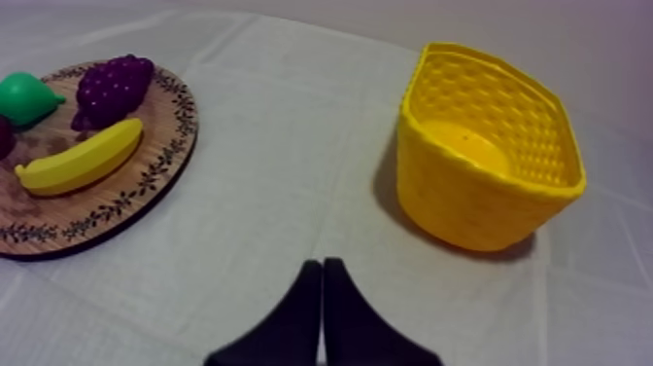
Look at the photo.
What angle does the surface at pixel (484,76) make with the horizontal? 79 degrees
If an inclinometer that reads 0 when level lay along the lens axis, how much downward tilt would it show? 47 degrees
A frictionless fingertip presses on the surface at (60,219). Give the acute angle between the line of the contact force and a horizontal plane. 85 degrees
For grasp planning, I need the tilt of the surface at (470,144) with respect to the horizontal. 2 degrees
